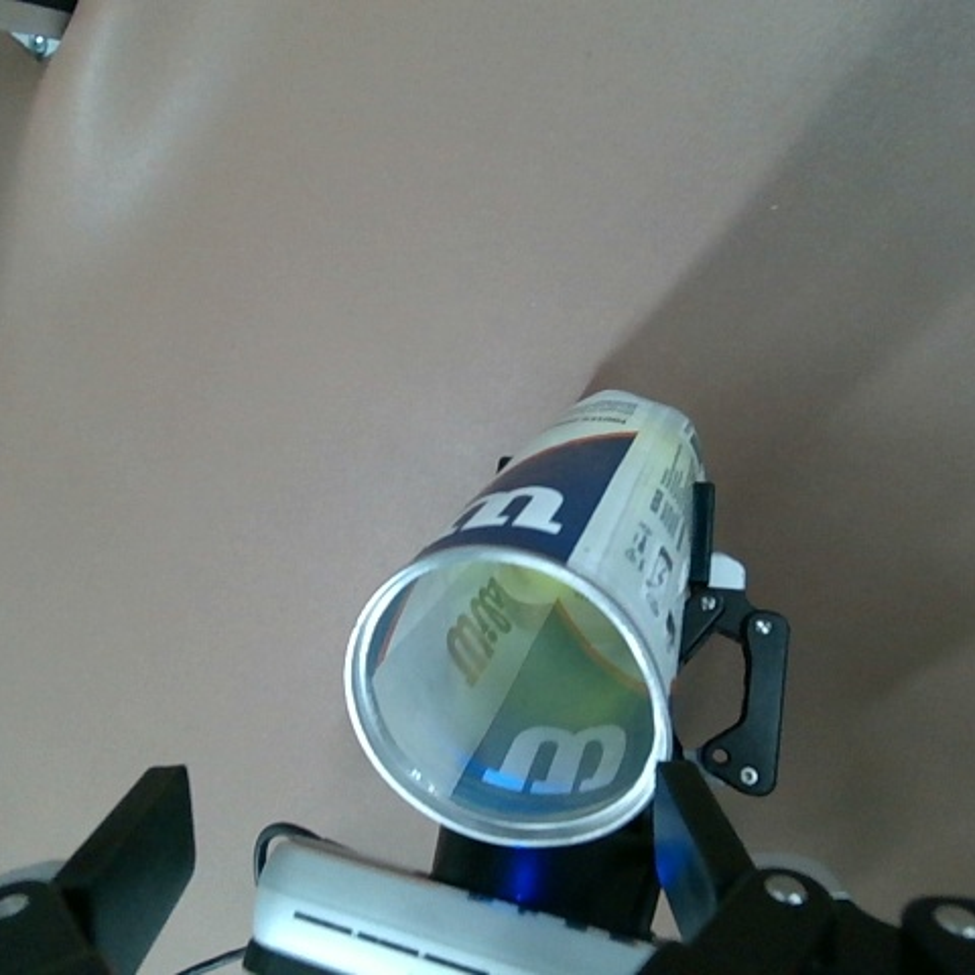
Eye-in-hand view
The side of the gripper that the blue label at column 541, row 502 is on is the right.
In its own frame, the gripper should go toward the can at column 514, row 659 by 2.2 cm right and 0.7 cm up.
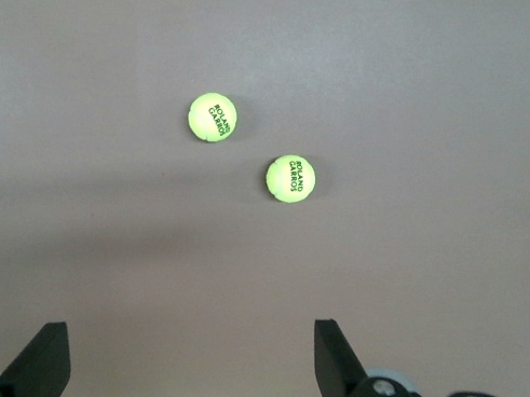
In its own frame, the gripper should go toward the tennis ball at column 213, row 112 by 0.6 cm right and 9.9 cm up.
